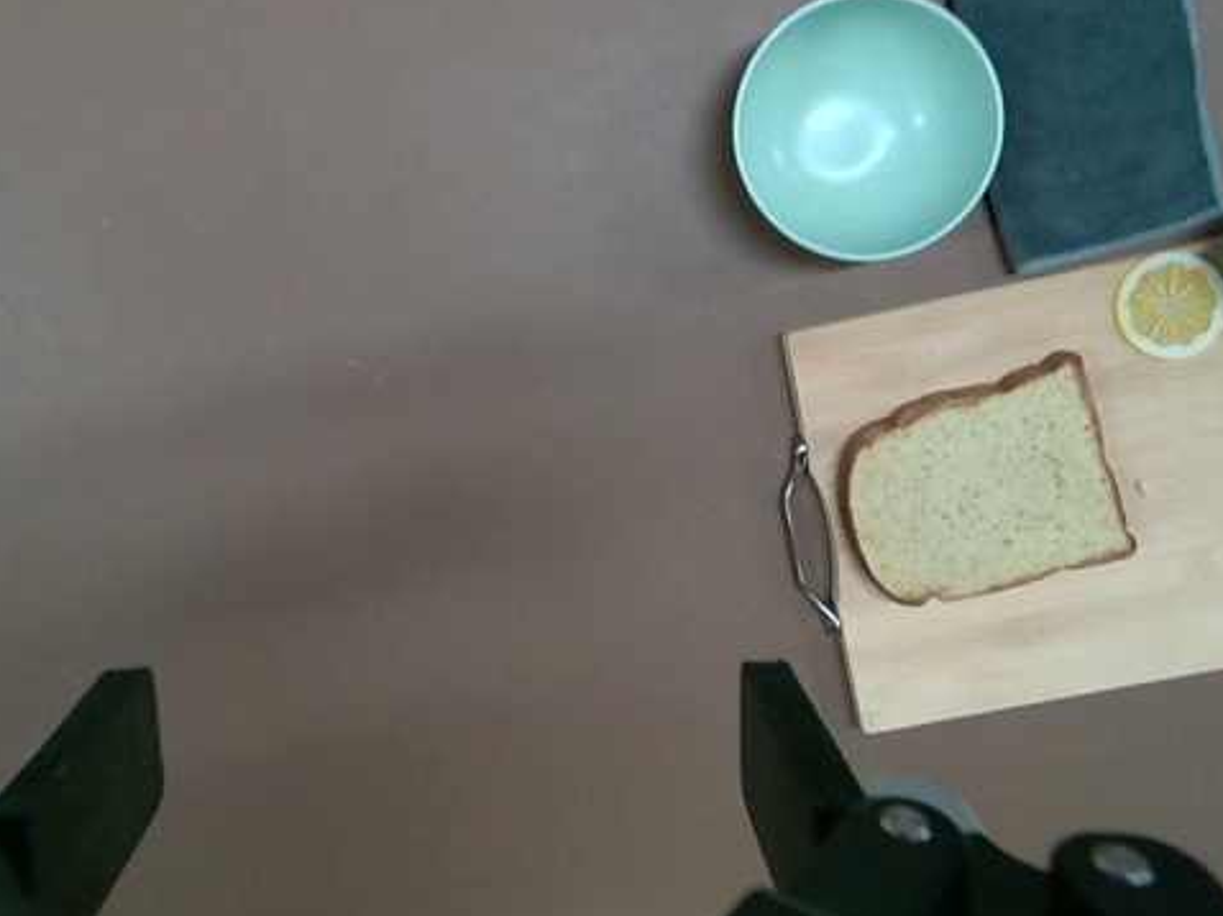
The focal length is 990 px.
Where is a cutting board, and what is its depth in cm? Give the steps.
Location: (1173, 610)
Edges: (1045, 276), (1124, 683)
Apparent size = √((1124 - 1045)² + (683 - 276)²) = 415 px
Physical size ≈ 23.6 cm
Depth = focal length · physical size / apparent size = 990 · 23.6 / 415 = 56.3 cm
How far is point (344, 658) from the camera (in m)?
0.583
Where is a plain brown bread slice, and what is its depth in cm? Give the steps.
Location: (981, 492)
Edges: (849, 525), (1104, 450)
Apparent size = √((1104 - 849)² + (525 - 450)²) = 266 px
Physical size ≈ 13.9 cm
Depth = focal length · physical size / apparent size = 990 · 13.9 / 266 = 51.7 cm
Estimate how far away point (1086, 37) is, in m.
0.527
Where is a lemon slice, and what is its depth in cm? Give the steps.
Location: (1173, 295)
Edges: (1173, 252), (1173, 356)
Apparent size = 356 - 252 = 104 px
Physical size ≈ 5.7 cm
Depth = focal length · physical size / apparent size = 990 · 5.7 / 104 = 54.3 cm
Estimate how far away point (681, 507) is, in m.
0.565
